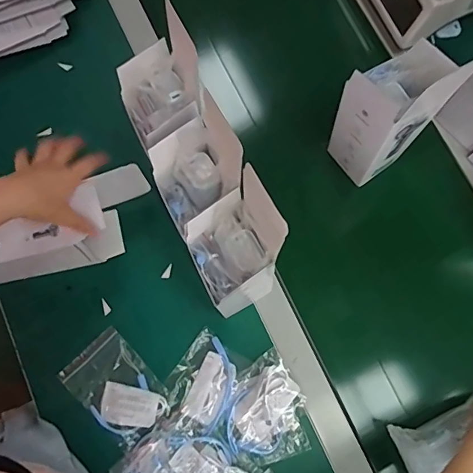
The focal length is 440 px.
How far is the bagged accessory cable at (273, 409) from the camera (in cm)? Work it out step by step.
Opposite edges: (269, 351), (269, 465)
Actual size ≈ 13.7 cm
Size in the image = 465 - 351 = 114 px
Distance = focal length × actual size / size in the image = 440 × 13.7 / 114 = 52.9 cm
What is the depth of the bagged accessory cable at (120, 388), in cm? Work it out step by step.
Opposite edges: (83, 350), (153, 427)
Actual size ≈ 12.9 cm
Size in the image = √((153 - 83)² + (427 - 350)²) = 104 px
Distance = focal length × actual size / size in the image = 440 × 12.9 / 104 = 54.6 cm
